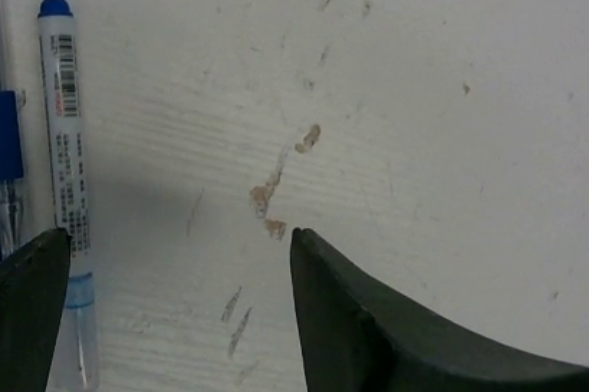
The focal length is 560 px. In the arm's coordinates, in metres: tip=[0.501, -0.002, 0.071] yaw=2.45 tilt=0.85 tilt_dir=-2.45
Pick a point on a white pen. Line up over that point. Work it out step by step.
White pen: at (76, 343)
Spot straight below the gripper: (162, 209)
Error right in the picture ~ -0.030 m
Error up in the picture ~ -0.045 m
Picture right, in the arm's axes = (cos(yaw), sin(yaw)) = (cos(2.45), sin(2.45)) = (-0.770, 0.638)
Picture up, in the arm's axes = (-sin(yaw), cos(yaw)) = (-0.638, -0.770)
Move = error right * picture right + error up * picture up = -0.030 * (-0.770, 0.638) + (-0.045) * (-0.638, -0.770) = (0.052, 0.016) m
Target = tip + move = (0.501, -0.002) + (0.052, 0.016) = (0.553, 0.014) m
Length of the move = sqrt(0.052**2 + 0.016**2) = 0.054 m
Already lined up (within 0.02 m)? 0.054 >= 0.02, so no
